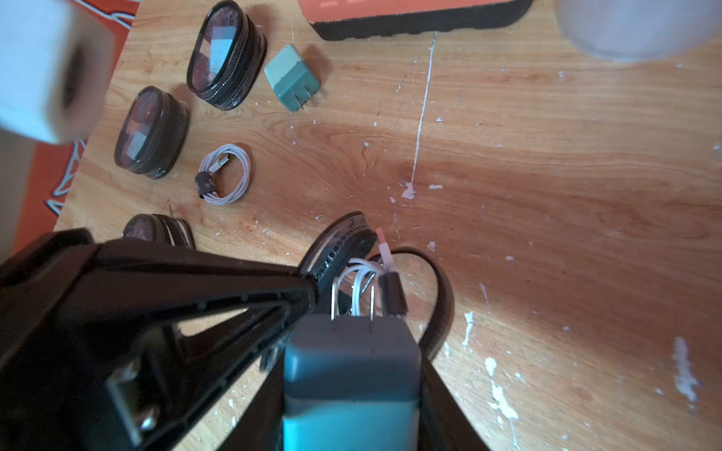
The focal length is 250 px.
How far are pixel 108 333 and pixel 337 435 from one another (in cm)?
7.2

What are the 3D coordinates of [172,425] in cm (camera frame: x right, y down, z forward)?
(-6.6, 7.0, 9.2)

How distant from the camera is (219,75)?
10.69 inches

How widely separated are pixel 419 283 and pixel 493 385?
0.074 m

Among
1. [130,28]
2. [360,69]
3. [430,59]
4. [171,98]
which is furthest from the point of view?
[130,28]

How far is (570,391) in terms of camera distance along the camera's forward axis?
0.148 meters

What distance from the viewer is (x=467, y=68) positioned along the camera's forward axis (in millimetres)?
203

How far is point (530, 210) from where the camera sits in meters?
0.171

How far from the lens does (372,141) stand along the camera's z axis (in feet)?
0.739

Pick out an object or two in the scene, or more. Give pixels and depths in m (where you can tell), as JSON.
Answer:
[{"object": "loose cable", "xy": [224, 174]}, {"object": "teal plug", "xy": [351, 363], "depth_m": 0.074}, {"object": "white cable", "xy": [359, 267]}, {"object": "loose plug", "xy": [291, 76], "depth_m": 0.240}]

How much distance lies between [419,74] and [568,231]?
0.521 ft

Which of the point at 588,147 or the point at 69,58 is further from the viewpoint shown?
the point at 588,147

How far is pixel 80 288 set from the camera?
78 millimetres

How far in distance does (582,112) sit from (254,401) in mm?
236

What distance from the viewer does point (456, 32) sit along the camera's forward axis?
0.212 m

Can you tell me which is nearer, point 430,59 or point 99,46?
point 99,46

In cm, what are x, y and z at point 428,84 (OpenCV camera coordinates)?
(6.4, -10.7, 21.4)

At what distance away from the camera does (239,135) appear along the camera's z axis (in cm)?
29.3
